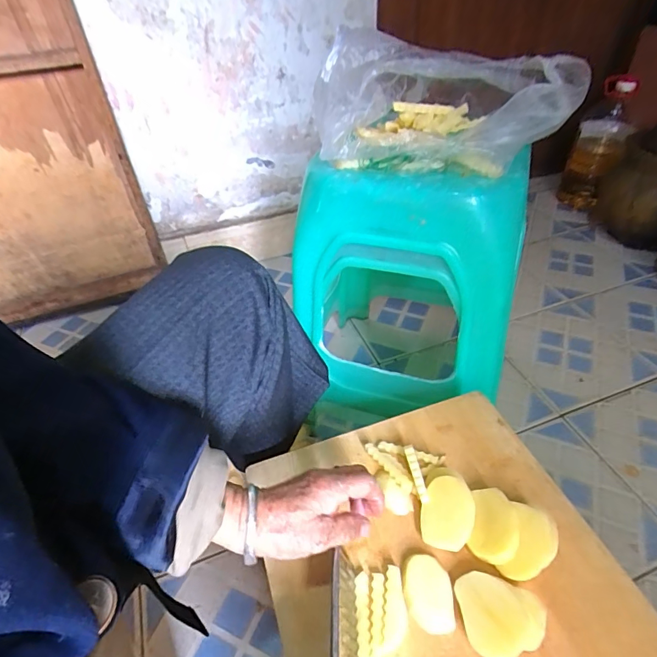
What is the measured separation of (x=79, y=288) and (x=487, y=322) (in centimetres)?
93.5

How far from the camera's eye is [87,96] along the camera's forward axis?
812 millimetres

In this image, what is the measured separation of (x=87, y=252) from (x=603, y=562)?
43.11 inches

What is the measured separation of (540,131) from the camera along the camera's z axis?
1.477 feet

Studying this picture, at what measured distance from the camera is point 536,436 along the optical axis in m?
0.748

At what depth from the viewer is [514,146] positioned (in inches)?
17.87

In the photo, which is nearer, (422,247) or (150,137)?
(422,247)

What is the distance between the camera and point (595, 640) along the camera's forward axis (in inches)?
13.23

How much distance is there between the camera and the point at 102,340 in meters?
0.358

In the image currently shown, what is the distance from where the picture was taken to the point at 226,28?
84.9 cm

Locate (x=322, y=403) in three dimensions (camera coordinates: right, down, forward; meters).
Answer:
(-0.009, 0.122, 0.692)

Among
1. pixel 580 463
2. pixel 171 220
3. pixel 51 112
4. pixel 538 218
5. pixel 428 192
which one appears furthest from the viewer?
pixel 538 218

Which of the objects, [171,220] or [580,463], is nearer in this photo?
[580,463]

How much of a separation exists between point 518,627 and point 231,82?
102.9 cm

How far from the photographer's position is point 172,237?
1.071 metres

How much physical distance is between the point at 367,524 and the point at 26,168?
0.944 meters

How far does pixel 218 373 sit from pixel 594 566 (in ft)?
1.237

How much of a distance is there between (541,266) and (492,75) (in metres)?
0.700

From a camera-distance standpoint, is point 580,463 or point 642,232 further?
point 642,232

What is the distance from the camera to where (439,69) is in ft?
1.583

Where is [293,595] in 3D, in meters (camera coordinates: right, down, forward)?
(-0.031, 0.235, 0.373)

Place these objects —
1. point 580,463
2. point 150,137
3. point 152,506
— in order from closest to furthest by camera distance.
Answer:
point 152,506
point 580,463
point 150,137

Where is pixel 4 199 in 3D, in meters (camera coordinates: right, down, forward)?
(-0.658, -0.261, 0.859)
